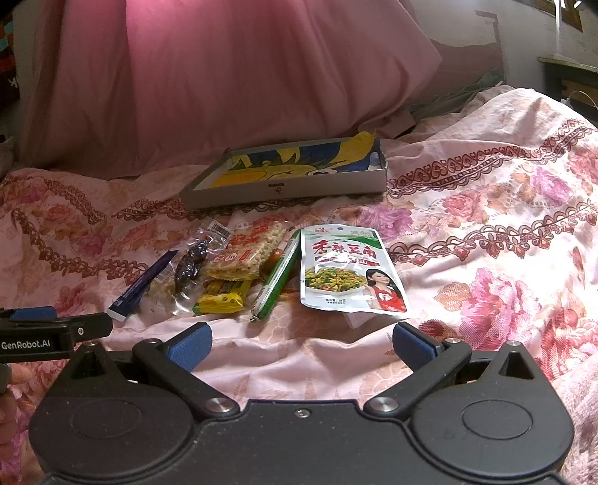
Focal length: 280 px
Estimate how far from the lens the green pouch near (349,271) is. Give it in millimetres. Don't guess: give "N/A" if it isn't shown.
=> 265 mm
What's the distance from my viewpoint to the spot at (524,219) in millimetres?
=> 292 mm
Distance from the spot at (253,341) to the spot at (536,253) in millimetres?
=> 348 mm
